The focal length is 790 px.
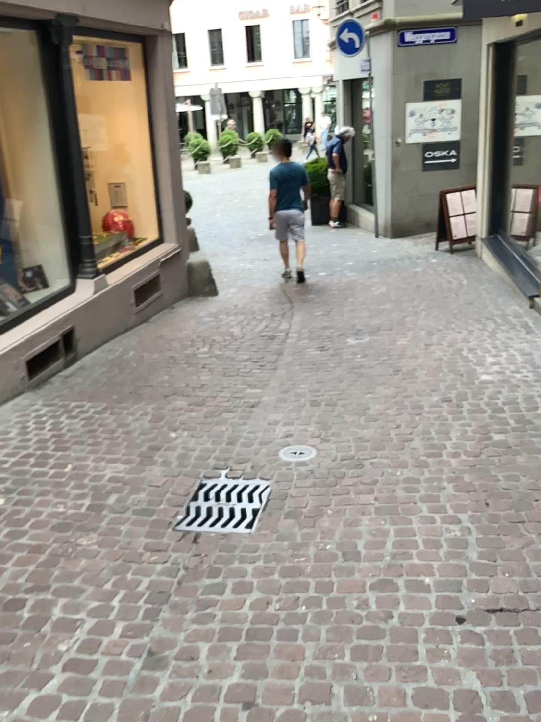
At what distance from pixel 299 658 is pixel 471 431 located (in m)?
2.20

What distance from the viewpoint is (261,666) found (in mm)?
2497

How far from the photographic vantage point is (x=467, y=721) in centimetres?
219

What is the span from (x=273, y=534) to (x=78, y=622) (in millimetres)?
957

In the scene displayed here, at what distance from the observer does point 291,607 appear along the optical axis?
2.82m

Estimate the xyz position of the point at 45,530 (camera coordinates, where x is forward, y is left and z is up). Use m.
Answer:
(3.50, 1.01, -0.76)

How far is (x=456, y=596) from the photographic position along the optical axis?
2.80m

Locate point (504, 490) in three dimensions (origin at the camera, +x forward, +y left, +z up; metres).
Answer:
(3.63, -1.08, -0.60)

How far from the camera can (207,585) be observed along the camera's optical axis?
9.90ft

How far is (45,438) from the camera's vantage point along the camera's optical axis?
15.0 ft

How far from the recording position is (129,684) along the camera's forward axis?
2447mm

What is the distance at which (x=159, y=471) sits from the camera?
4.14 meters

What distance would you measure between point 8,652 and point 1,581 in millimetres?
487

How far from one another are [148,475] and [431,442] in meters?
1.53

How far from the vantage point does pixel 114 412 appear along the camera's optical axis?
4.98 metres

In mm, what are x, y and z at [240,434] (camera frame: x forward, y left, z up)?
(4604, 178, -433)
